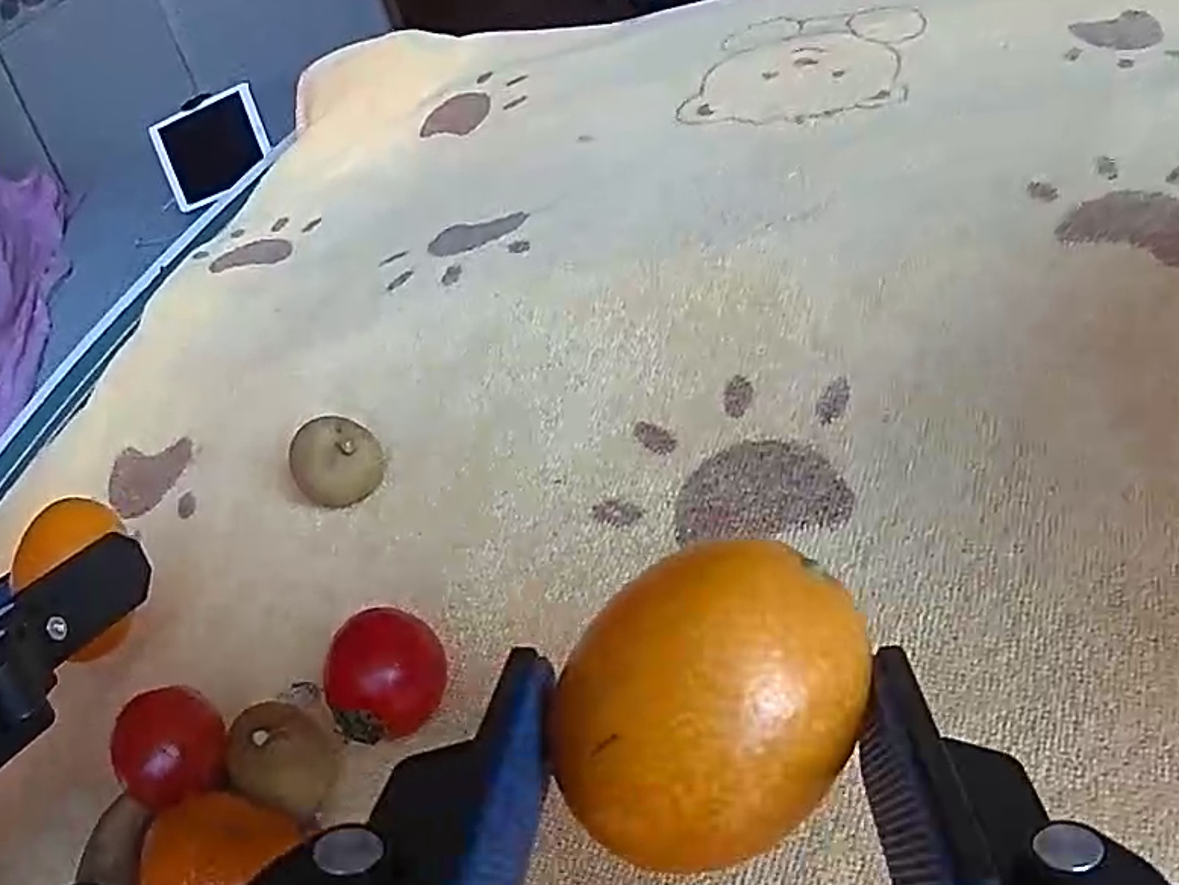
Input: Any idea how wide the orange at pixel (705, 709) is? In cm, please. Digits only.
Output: 3.6
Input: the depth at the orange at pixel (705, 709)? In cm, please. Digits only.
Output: 10.4
